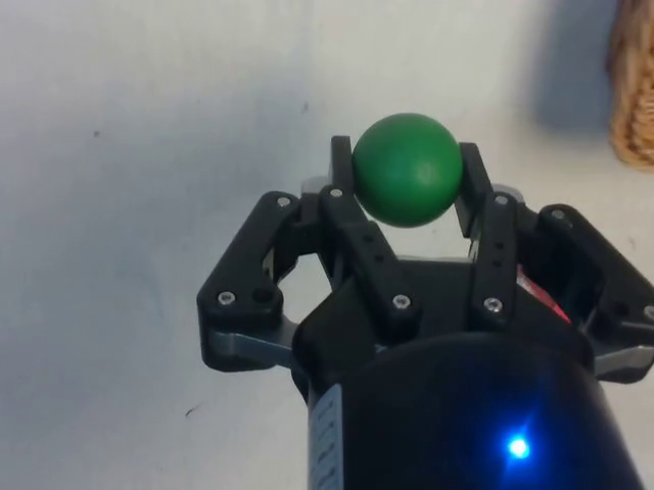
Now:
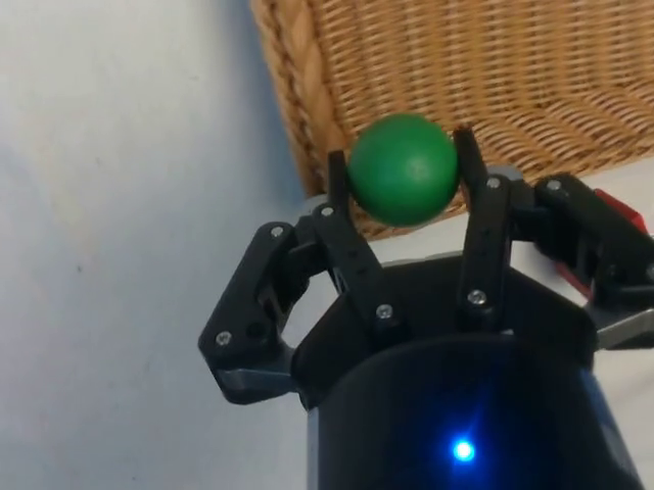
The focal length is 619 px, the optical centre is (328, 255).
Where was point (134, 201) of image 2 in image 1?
[388, 65]
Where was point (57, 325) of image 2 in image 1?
[249, 171]
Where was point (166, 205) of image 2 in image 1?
[414, 80]
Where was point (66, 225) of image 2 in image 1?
[312, 66]
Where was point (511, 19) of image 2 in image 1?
out of view
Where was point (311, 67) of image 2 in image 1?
out of view
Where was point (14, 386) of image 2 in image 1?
[174, 223]
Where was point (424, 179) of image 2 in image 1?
moved
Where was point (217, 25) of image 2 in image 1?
out of view
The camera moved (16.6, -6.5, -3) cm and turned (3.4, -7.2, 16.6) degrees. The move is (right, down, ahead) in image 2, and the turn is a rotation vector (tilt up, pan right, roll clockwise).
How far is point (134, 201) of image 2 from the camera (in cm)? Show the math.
In image 1: (388, 65)
Lens distortion: small
Corrected for the turn = (388, 65) rotated by (-3.4, 7.2, -16.6) degrees = (413, 81)
Parallax in x = 413 − 134 = 279 px
Pixels from centre = 413 − 328 = 85 px
Depth = (focal length × move right − pixels from centre × move ahead) / parallax = (619 × 16.6 − 85 × (-3)) / 279 = (10275.4 − (-255)) / 279 = 10530.4 / 279 = 37.7 cm
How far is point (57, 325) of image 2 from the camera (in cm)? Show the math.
In image 1: (249, 171)
Lens distortion: small
Corrected for the turn = (249, 171) rotated by (-3.4, 7.2, -16.6) degrees = (311, 223)
Parallax in x = 311 − 57 = 254 px
Pixels from centre = 311 − 328 = -17 px
Depth = (focal length × move right − pixels from centre × move ahead) / parallax = (619 × 16.6 − (-17) × (-3)) / 254 = (10275.4 − 51) / 254 = 10224.4 / 254 = 40.3 cm
